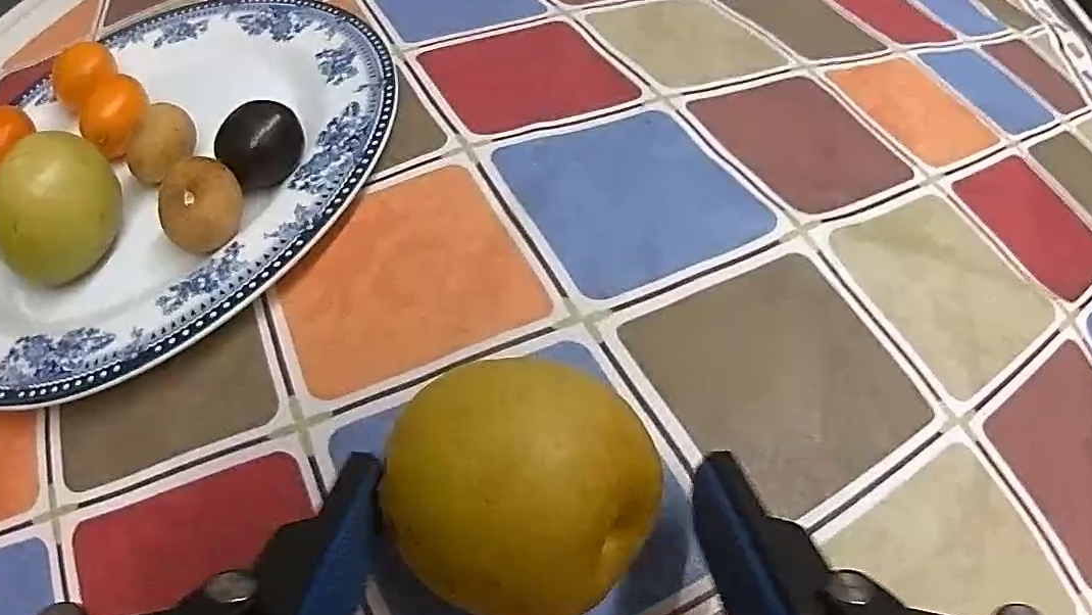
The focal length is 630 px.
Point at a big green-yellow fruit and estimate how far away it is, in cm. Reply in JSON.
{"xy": [522, 478], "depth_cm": 9.3}
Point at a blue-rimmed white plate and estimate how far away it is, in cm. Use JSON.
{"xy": [6, 326], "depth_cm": 14.7}
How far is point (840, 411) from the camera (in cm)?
14.6
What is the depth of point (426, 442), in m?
0.101
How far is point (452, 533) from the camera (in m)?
0.094
